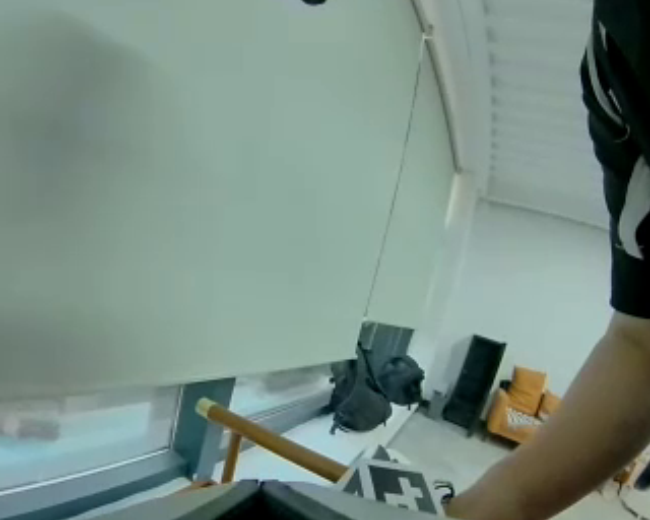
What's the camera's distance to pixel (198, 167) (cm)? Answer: Its depth is about 53.2 cm.
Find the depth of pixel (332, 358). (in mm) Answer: It's about 1240 mm away.
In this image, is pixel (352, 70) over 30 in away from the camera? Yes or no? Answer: Yes
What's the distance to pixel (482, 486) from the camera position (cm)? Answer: About 20.9 cm.
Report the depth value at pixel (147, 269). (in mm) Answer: That's 456 mm.
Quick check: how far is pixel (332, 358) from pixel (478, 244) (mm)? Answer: Just about 3975 mm.
